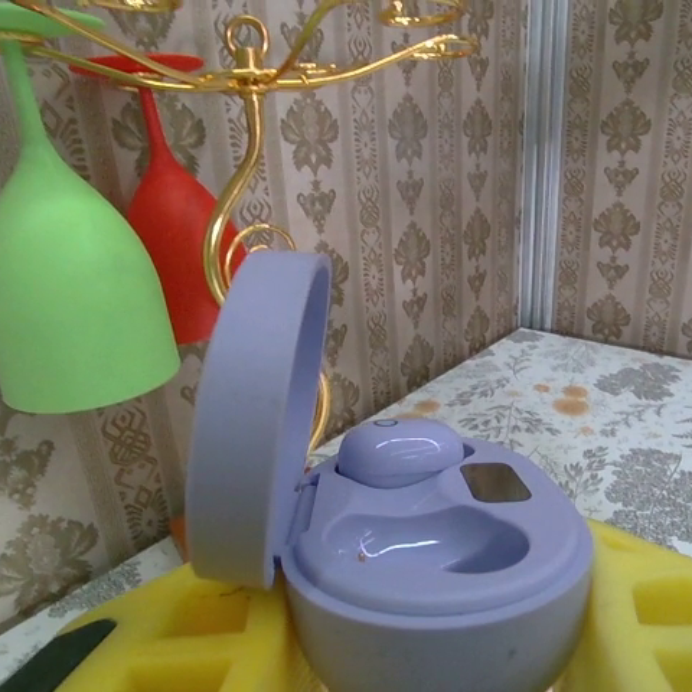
At full length, the purple earbud measures close to 0.8 in.
Measured from the camera, the closer of the gold rack and the case lid @ (260,375) is the case lid.
The purple charging case is at a depth of 2.2 in.
The scene depth at the purple earbud is 3.4 in.
